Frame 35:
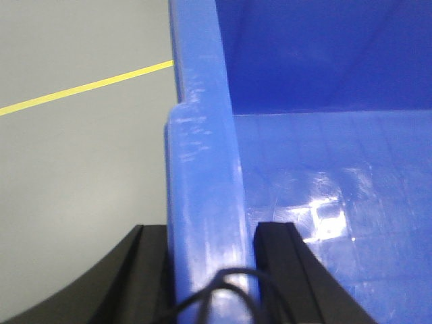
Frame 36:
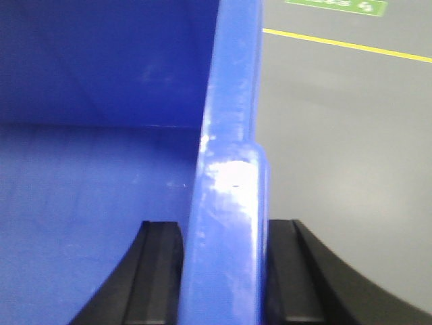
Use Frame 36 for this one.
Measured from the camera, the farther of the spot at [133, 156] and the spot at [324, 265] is the spot at [133, 156].
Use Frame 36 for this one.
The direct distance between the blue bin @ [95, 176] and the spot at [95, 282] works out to 8.9 cm.
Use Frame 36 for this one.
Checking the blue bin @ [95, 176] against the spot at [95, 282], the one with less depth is the spot at [95, 282].
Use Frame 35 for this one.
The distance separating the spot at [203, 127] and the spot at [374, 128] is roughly 28.0 cm.
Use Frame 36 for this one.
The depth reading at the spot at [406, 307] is 6.6 cm.
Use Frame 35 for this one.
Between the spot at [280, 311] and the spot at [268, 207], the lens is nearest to the spot at [280, 311].
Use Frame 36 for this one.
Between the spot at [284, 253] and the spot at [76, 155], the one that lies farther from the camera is the spot at [76, 155].
